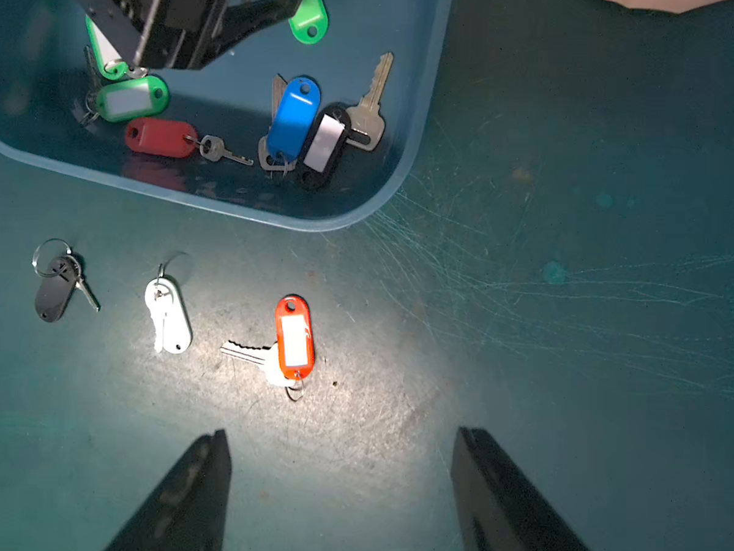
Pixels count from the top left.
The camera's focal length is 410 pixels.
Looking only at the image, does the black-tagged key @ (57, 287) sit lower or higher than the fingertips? Higher
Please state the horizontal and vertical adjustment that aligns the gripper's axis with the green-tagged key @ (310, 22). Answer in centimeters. 1.8 centimeters left, 8.5 centimeters up
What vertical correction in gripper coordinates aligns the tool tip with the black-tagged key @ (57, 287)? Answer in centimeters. 7.1 centimeters down
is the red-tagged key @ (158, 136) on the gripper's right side No
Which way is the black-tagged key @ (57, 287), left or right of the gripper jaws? Left
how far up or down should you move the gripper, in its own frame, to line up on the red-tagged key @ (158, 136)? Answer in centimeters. 2.4 centimeters up
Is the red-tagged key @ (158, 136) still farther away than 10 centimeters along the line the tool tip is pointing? Yes
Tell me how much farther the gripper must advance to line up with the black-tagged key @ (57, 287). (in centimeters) About 18.0 centimeters
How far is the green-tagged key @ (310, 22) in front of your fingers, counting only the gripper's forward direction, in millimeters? About 207 millimeters
